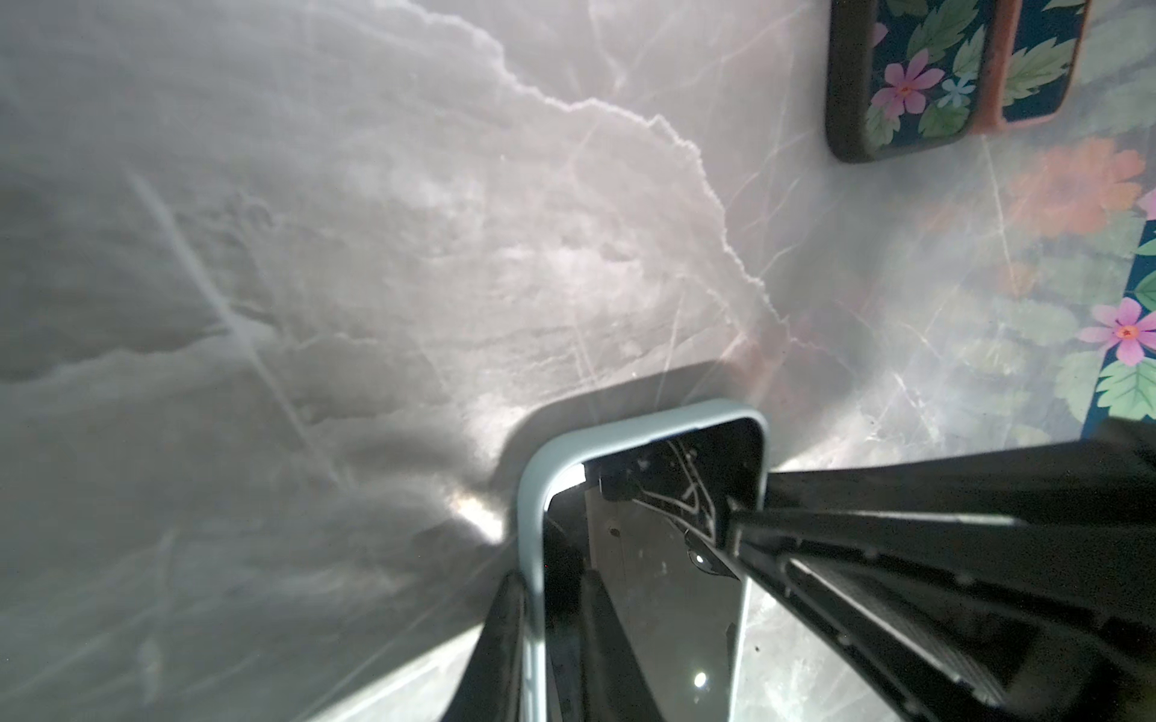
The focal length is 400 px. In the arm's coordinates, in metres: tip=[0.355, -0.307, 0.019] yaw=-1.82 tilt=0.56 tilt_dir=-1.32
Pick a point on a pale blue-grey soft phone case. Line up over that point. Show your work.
Pale blue-grey soft phone case: pixel (625, 425)
Where the gripper would land: (551, 598)
Gap right in the picture: about 0.023 m
Gap up in the picture: about 0.035 m
Picture right, in the arm's axes = (cos(yaw), sin(yaw)) = (cos(-1.82), sin(-1.82)) = (-0.247, -0.969)
Picture up, in the arm's axes = (-sin(yaw), cos(yaw)) = (0.969, -0.247)
Move = gap right * picture right + gap up * picture up = 0.023 * (-0.247, -0.969) + 0.035 * (0.969, -0.247) = (0.028, -0.031) m
New position = tip + move = (0.355, -0.307) + (0.028, -0.031) = (0.383, -0.338) m
Distance to move = sqrt(0.028^2 + (-0.031)^2) = 0.042 m
Already lined up (within 0.02 m)? 0.042 >= 0.02, so no
